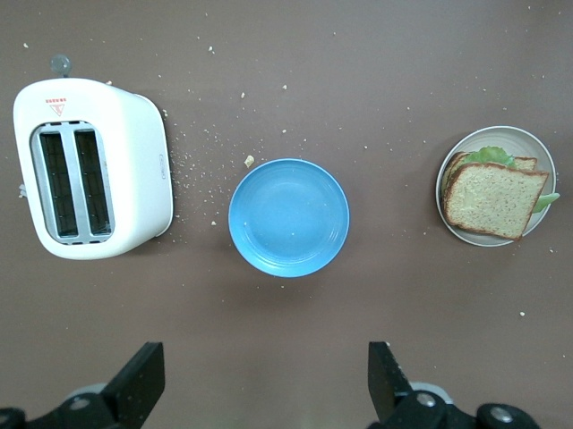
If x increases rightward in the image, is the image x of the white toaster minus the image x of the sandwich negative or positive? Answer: negative
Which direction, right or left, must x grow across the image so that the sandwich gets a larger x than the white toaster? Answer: right
